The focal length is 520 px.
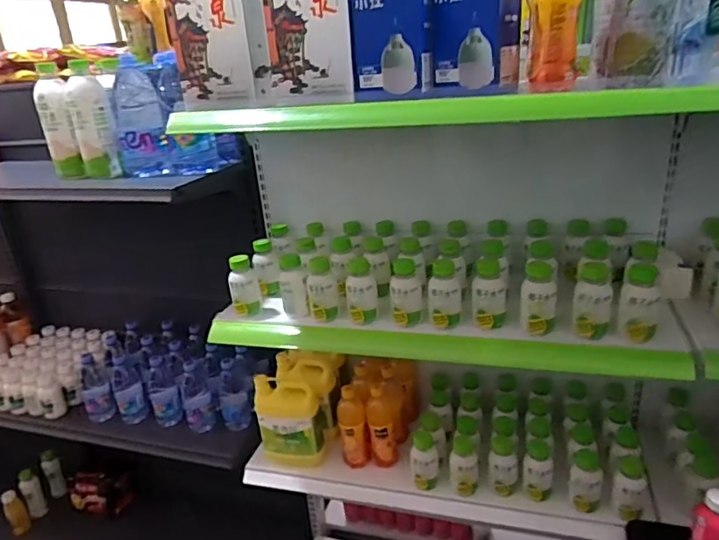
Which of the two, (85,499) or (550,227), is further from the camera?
(85,499)

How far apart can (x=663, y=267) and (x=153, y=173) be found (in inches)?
44.38

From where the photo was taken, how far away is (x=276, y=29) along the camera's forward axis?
2.802 ft

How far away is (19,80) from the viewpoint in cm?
150.0

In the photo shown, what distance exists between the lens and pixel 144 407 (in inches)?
57.20

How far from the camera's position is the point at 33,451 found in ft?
6.673

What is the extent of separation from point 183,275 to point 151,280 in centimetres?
14.6

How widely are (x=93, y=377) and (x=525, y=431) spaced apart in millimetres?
1139

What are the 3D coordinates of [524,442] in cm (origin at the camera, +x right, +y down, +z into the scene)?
(35.6, 37.1, 112.3)

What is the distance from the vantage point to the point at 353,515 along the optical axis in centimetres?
177.8

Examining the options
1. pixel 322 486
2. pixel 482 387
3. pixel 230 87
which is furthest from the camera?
pixel 482 387

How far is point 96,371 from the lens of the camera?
1.439m

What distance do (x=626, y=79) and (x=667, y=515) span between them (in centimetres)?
85.3

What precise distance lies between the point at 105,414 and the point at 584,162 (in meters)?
1.437

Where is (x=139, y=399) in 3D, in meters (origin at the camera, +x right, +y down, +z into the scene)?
(-0.608, 0.358, 1.443)

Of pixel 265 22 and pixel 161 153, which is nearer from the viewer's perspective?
pixel 265 22

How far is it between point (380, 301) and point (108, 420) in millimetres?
966

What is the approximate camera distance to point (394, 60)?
826 mm

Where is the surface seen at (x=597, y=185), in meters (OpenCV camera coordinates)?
(0.580, -0.206, 1.269)

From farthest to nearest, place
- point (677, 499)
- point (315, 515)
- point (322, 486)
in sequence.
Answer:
point (315, 515) > point (322, 486) > point (677, 499)

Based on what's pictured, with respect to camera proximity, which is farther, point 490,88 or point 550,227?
point 550,227

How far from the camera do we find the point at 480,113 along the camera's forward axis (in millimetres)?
1182

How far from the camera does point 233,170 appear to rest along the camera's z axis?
1.350m
